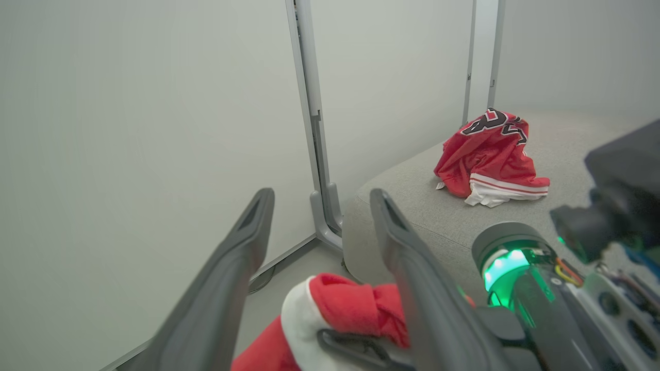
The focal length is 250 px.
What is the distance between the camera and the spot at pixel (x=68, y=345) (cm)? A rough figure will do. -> 50
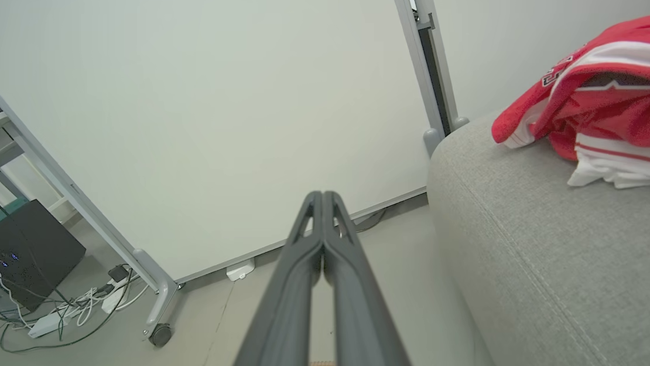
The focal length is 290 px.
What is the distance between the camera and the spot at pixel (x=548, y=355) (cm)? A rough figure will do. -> 21
